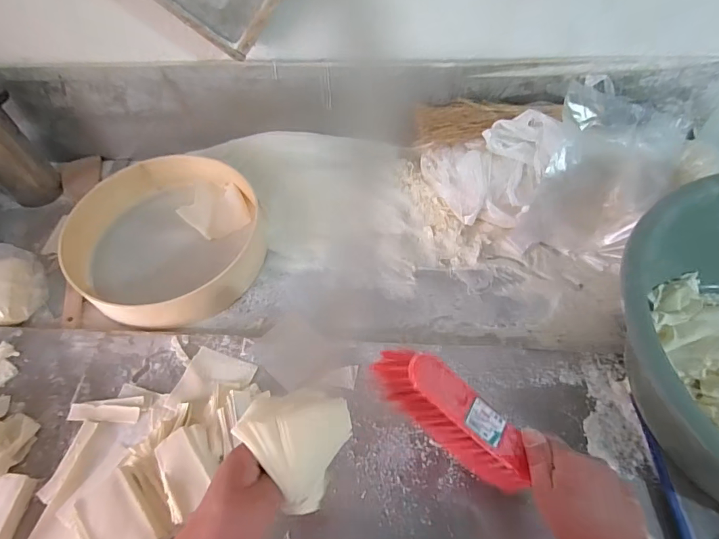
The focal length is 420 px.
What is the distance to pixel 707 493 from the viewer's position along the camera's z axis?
0.481 metres

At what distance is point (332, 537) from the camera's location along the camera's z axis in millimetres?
472

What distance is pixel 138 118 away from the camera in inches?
31.79

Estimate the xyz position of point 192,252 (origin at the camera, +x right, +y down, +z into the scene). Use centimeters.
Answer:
(-27.8, -2.9, 70.8)

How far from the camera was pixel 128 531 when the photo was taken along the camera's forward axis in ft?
1.466

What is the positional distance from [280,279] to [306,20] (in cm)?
40.2

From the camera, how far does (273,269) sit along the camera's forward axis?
0.704 meters

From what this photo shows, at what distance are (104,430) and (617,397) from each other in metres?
0.664

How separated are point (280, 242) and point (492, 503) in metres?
0.493

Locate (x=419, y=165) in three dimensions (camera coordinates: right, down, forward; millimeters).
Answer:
(107, -186, 761)

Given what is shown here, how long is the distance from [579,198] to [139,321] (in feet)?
2.317

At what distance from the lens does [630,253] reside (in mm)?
475

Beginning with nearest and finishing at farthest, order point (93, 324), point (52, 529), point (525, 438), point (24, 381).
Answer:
point (525, 438) → point (52, 529) → point (24, 381) → point (93, 324)

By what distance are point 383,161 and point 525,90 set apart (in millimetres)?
266

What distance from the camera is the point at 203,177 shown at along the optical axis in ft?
2.535

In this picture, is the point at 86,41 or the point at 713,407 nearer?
the point at 713,407

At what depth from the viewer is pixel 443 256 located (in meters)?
0.713

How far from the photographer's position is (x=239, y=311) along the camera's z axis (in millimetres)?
658

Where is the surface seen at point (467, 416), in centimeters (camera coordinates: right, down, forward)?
(9.8, 13.3, 38.4)

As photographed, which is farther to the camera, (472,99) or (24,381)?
(472,99)

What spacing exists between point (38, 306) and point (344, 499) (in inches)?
21.92

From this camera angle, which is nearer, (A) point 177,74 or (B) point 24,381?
(B) point 24,381

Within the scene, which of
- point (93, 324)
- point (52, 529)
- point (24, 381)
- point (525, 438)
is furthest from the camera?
point (93, 324)
